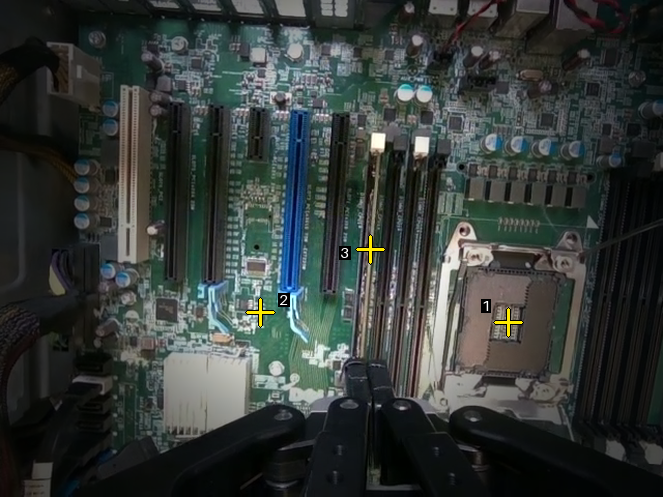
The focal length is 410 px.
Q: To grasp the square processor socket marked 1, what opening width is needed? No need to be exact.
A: Close to 48 mm.
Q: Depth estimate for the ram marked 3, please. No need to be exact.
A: Close to 211 mm.
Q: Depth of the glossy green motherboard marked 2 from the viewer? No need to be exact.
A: It's 218 mm away.
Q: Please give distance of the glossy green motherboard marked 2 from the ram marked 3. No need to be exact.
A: Close to 67 mm.
